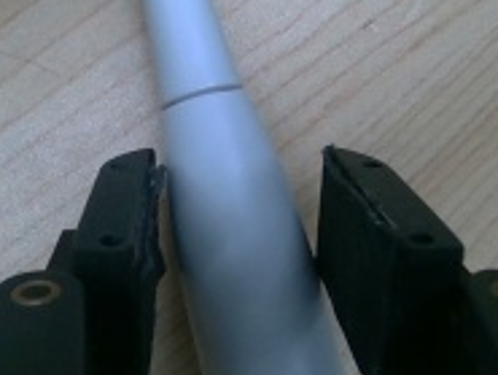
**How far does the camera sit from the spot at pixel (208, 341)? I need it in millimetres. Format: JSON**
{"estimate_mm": 86}

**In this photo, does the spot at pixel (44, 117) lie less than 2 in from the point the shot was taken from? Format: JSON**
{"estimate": false}

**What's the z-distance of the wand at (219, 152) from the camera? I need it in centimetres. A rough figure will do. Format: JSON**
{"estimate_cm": 9}

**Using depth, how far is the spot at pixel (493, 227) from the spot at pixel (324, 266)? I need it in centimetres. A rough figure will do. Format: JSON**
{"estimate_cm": 5}

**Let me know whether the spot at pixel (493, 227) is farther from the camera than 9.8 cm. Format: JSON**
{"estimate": true}

